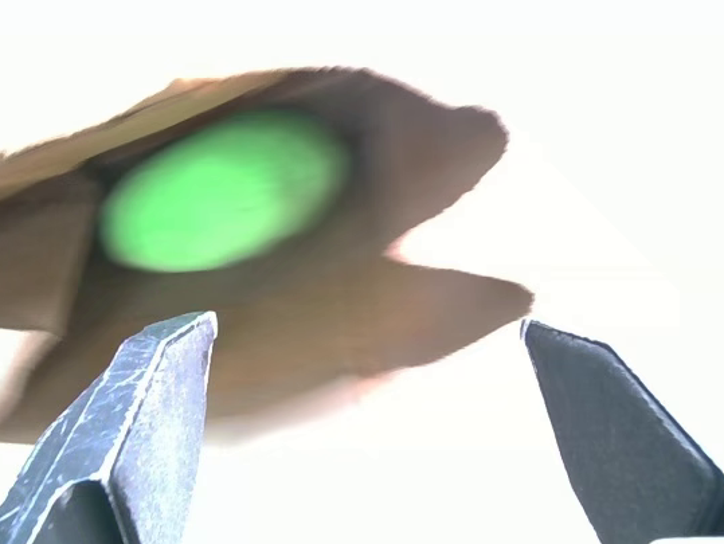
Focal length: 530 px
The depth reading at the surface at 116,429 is 0.06 m.
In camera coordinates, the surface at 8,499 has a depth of 0.05 m.
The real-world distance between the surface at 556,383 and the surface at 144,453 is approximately 0.07 m.
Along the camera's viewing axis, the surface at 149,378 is 0.07 m out.
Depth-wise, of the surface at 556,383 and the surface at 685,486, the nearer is the surface at 685,486.
